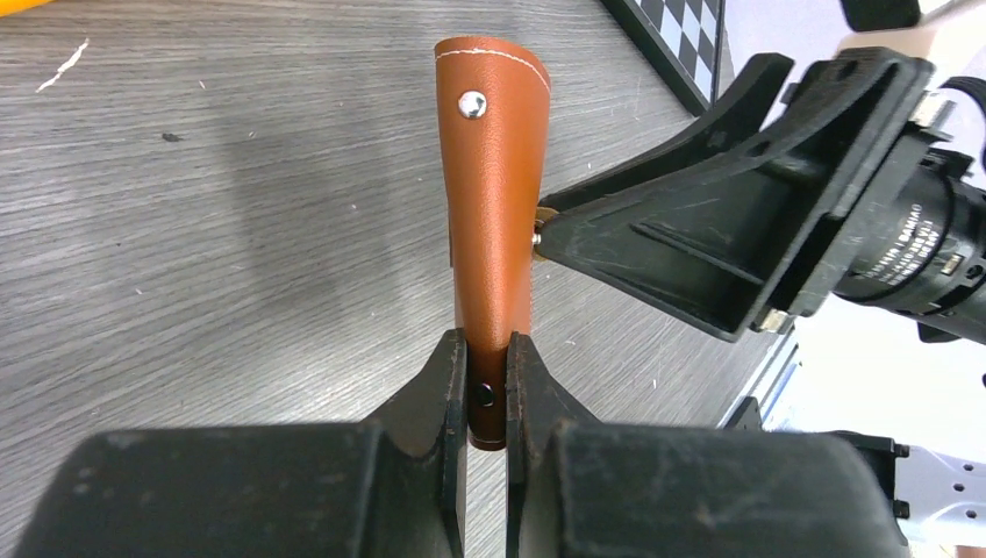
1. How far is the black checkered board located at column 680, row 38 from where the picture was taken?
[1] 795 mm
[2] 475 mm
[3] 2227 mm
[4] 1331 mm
2
